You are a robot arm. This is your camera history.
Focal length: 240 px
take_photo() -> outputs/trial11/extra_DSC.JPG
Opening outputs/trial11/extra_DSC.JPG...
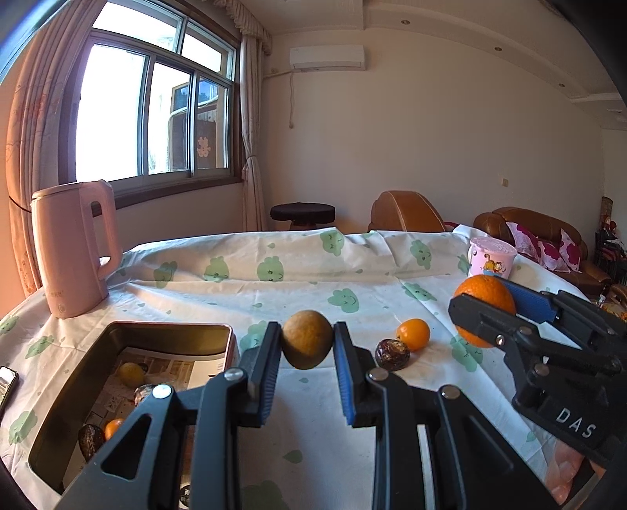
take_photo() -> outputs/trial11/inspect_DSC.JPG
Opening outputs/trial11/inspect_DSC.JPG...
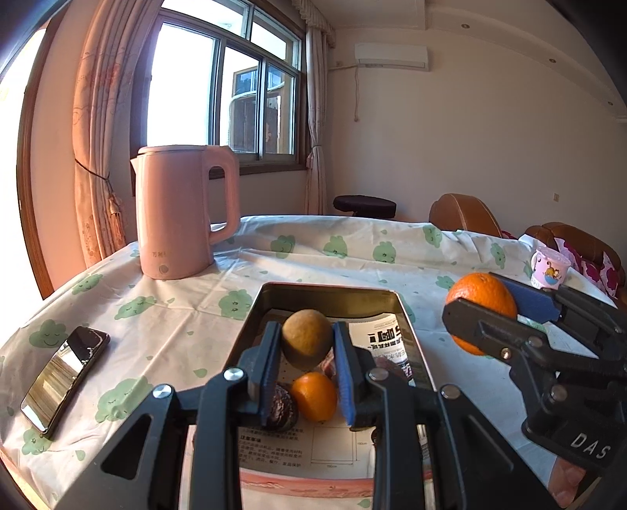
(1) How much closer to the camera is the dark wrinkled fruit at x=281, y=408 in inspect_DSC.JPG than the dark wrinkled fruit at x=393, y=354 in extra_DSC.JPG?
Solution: 70 millimeters
